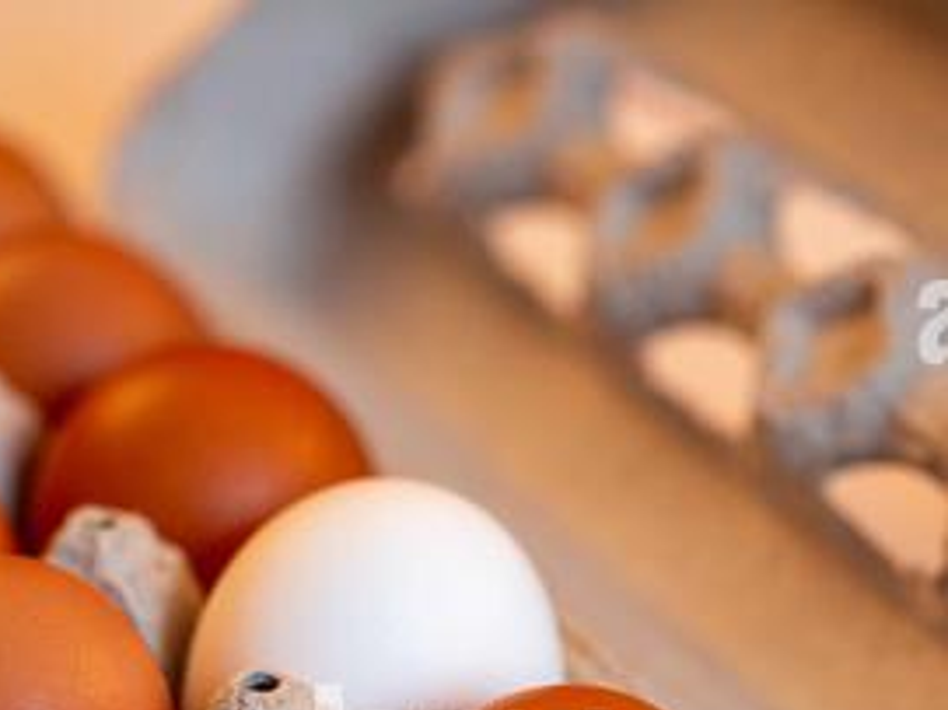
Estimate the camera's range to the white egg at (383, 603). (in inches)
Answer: It's roughly 20.6 in from the lens.
